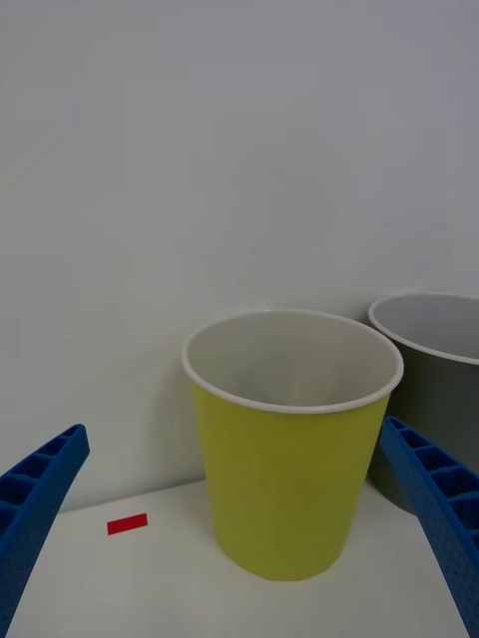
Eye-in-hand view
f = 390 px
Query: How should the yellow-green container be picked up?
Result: Grip its sides gently, keeping it upright.
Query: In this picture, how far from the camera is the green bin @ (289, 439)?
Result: 30.2 cm.
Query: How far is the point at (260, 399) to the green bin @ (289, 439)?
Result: 19.1 cm.
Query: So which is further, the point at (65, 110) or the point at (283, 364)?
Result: The point at (283, 364).
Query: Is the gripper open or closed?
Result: The gripper is open.
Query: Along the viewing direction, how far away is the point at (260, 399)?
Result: 49.3 cm.
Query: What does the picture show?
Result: Blue gripper fingers frame a yellow-green tapered container with a white rim, with a dark grey container to its right and a small red strip on the white surface to its left.
